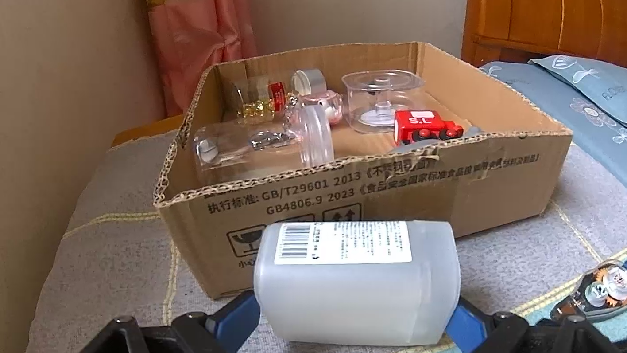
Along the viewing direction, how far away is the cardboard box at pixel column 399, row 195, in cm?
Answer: Depth: 16.7 centimeters.
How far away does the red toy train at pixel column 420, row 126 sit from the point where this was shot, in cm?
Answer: 24.0 centimeters, roughly.
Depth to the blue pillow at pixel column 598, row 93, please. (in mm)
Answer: It's about 689 millimeters away.
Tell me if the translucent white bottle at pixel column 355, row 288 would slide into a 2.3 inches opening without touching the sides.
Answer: no
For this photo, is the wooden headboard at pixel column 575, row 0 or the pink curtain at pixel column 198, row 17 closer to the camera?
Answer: Going with the pink curtain.
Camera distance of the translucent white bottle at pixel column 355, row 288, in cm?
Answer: Somewhere near 12.0 centimeters.
